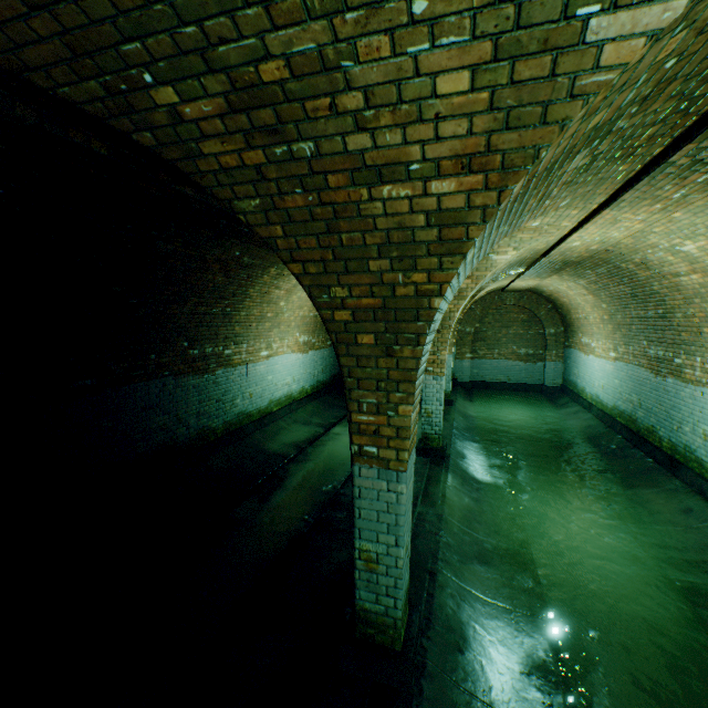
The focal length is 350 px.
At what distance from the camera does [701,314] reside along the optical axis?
6.13 m

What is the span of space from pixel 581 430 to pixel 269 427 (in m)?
9.21

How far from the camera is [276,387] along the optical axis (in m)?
10.8

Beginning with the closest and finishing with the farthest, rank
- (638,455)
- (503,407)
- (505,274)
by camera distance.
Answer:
(638,455)
(505,274)
(503,407)

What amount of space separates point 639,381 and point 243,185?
1025 cm

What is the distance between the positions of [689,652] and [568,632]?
3.85 feet

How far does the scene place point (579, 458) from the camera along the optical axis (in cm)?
869

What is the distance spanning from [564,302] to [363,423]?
13.3 meters

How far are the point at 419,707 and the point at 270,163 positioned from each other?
4032mm

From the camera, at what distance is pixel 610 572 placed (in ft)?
16.2

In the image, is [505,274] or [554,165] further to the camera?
[505,274]

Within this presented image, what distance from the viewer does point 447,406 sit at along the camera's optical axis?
12352 mm

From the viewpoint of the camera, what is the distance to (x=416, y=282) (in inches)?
92.5

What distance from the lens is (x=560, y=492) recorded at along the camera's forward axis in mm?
7199

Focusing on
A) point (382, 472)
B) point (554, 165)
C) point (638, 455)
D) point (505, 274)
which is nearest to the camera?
point (554, 165)

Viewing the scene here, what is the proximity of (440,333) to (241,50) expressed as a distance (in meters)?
6.33

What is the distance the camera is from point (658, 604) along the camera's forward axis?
14.4 feet

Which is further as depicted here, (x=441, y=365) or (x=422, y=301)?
(x=441, y=365)

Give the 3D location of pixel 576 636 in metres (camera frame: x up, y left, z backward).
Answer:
(-3.13, -2.47, -3.92)

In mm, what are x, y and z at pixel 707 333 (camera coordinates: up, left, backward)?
(356, -6151, -6160)

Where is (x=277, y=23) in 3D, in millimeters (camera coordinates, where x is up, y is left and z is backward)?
(1344, 313, -1440)

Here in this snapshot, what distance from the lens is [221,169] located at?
2.12 meters

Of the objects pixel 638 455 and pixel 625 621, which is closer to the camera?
pixel 625 621
